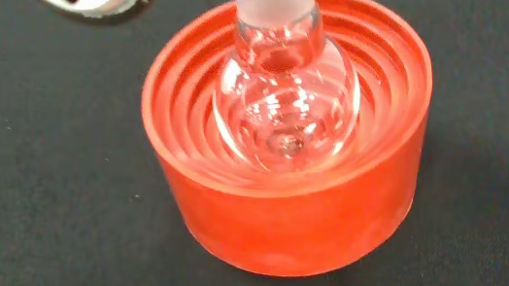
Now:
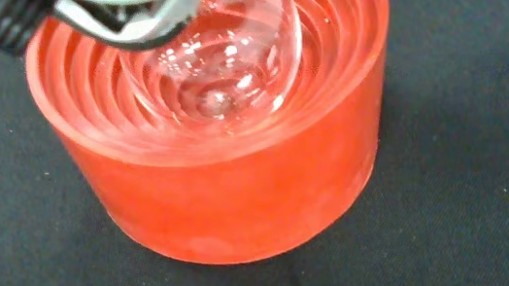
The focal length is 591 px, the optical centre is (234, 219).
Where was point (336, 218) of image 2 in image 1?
[382, 243]
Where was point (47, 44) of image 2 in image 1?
[156, 96]
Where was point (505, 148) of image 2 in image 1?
out of view
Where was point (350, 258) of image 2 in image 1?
[392, 276]
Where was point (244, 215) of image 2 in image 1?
[310, 237]
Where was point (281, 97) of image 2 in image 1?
[341, 143]
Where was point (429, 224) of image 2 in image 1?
[459, 250]
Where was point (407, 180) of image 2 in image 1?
[441, 213]
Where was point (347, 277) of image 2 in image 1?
out of view
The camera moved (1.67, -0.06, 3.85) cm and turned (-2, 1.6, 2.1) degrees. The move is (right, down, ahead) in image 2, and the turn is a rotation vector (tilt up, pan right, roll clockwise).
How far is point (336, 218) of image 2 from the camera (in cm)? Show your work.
Same point in image 1: (382, 243)
Lens distortion: small
Corrected for the turn = (382, 243) rotated by (2, -1.6, -2.1) degrees = (365, 217)
Disparity in x = 365 - 336 = 29 px
Pixels from centre = 365 - 234 = 131 px
Depth = (focal length * move right - pixels from centre * move ahead) / disparity = (591 * 1.67 - 131 * 3.85) / 29 = (986.97 - 504.35) / 29 = 482.62 / 29 = 16.6 cm
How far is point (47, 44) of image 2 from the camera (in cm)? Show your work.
Same point in image 1: (156, 96)
Lens distortion: small
Corrected for the turn = (156, 96) rotated by (2, -1.6, -2.1) degrees = (134, 77)
Disparity in x = 134 - 47 = 87 px
Pixels from centre = 134 - 234 = -100 px
Depth = (focal length * move right - pixels from centre * move ahead) / disparity = (591 * 1.67 - (-100) * 3.85) / 87 = (986.97 - (-385)) / 87 = 1371.97 / 87 = 15.8 cm
